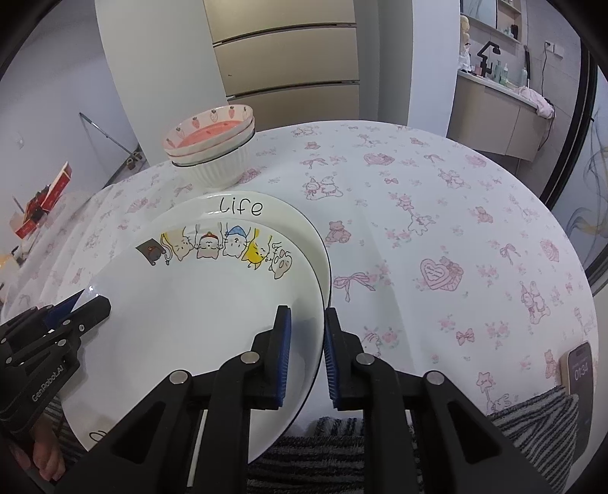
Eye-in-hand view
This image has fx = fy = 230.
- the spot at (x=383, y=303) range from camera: 7.0 inches
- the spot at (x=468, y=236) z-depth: 8.1 inches
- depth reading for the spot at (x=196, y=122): 10.9 inches
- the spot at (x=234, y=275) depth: 7.3 inches
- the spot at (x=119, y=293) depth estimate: 6.4 inches
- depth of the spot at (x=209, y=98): 45.3 inches
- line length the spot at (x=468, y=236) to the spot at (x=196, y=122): 15.2 inches
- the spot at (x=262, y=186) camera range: 11.4 inches
